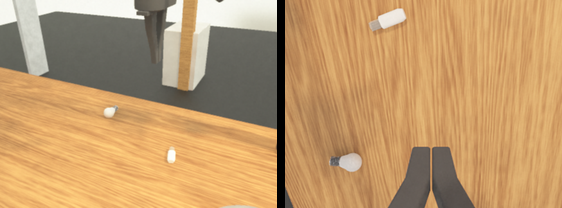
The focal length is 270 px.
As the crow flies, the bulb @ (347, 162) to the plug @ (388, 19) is 241 mm.
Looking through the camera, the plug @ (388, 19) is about 347 mm away.
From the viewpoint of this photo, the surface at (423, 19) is 357 mm away.
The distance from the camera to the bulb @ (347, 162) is 450 mm.
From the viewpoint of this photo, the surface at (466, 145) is 455 mm away.
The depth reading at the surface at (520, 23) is 353 mm.
